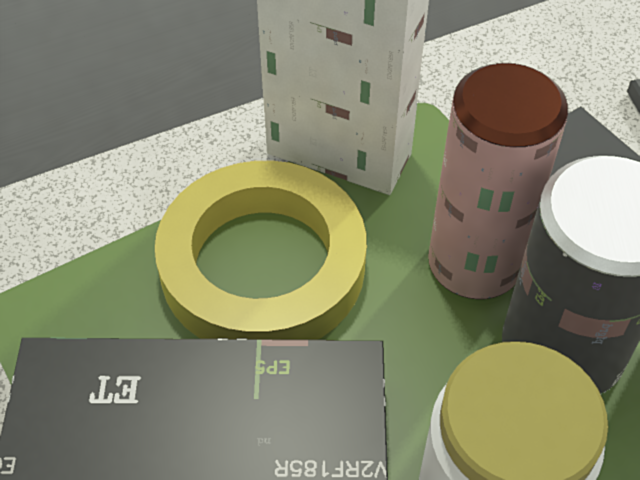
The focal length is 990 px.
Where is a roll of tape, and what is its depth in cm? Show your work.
Position in the image: (251, 197)
Edges: (155, 250), (365, 250)
Apparent size = 365 - 155 = 210 px
Physical size ≈ 11.4 cm
Distance from the camera = focal length * physical size / apparent size = 990 * 11.4 / 210 = 53.7 cm
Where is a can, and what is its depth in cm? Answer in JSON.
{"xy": [494, 176], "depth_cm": 45.9}
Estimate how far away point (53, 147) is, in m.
1.02
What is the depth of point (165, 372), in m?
0.48
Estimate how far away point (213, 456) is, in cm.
45.2
